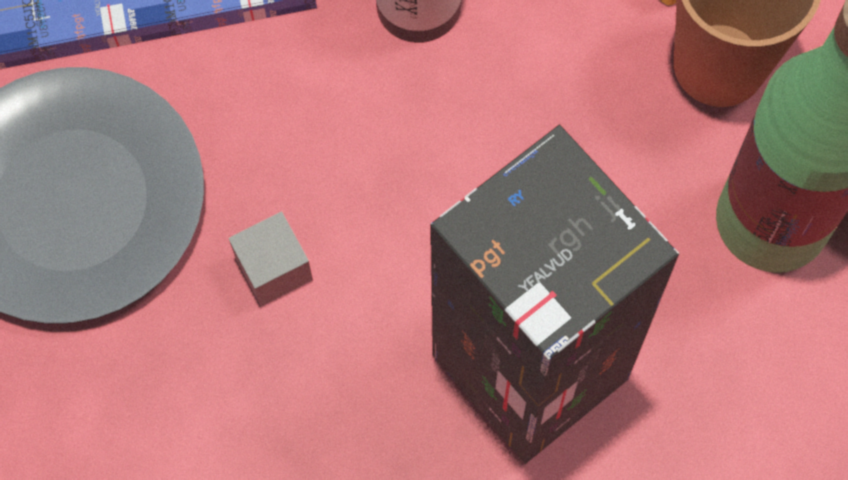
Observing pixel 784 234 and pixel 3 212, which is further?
pixel 3 212

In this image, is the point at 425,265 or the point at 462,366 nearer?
the point at 462,366

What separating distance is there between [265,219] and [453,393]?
0.424 ft

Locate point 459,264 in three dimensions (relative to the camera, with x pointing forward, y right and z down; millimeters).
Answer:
(682, 14, 10)

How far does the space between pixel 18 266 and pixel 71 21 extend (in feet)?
0.449

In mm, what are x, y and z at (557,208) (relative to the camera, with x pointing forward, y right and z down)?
(680, 54, -13)

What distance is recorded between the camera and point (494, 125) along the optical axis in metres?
0.905

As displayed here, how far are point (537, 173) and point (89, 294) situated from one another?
0.285 m

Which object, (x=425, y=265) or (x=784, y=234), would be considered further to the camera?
(x=425, y=265)

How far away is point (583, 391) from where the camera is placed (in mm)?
785

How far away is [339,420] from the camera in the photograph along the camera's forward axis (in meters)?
0.851

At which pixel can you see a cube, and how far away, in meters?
[271,258], 0.849 meters

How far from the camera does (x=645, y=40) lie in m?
0.921

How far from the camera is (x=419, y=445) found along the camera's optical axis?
0.847 metres

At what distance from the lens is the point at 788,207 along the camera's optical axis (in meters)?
0.792

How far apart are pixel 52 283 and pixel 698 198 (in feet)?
1.109

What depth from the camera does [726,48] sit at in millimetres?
824

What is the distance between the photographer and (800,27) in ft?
2.683
